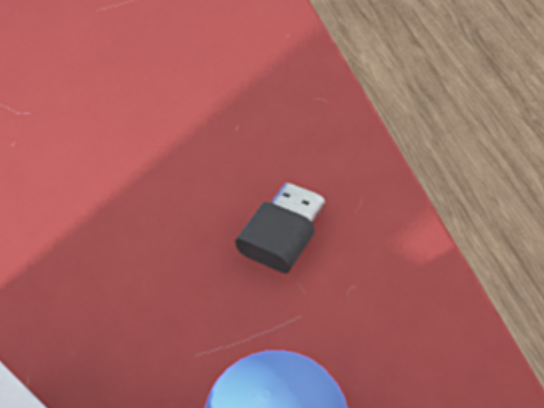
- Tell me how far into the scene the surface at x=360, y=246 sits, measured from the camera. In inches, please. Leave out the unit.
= 10.2
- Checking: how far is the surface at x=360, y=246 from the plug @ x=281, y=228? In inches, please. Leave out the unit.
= 1.1
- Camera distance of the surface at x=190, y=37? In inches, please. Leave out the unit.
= 13.5
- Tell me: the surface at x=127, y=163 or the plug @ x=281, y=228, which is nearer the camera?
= plug @ x=281, y=228
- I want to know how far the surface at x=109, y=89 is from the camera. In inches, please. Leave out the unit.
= 12.9
